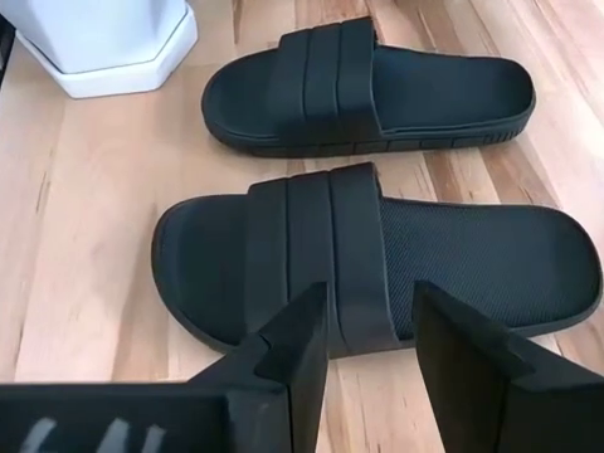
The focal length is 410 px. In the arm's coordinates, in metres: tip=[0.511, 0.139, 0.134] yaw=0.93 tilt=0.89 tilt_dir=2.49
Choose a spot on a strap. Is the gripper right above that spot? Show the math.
Strap: pixel (330, 239)
Where the gripper would land: (355, 385)
Error right in the image ≈ -0.014 m
Error up in the image ≈ 0.057 m
Image right, in the arm's axes = (cos(yaw), sin(yaw)) = (cos(0.93), sin(0.93)) = (0.598, 0.802)
Image up, in the arm's axes = (-sin(yaw), cos(yaw)) = (-0.802, 0.598)
Move = error right · image right + error up · image up = -0.014 · (0.598, 0.802) + 0.057 · (-0.802, 0.598) = (-0.054, 0.023) m
Goal = tip + move = (0.511, 0.139) + (-0.054, 0.023) = (0.457, 0.162) m
Distance to move = √((-0.054)² + 0.023²) = 0.059 m
Lined up (within 0.02 m)? 0.059 ≥ 0.02, so no
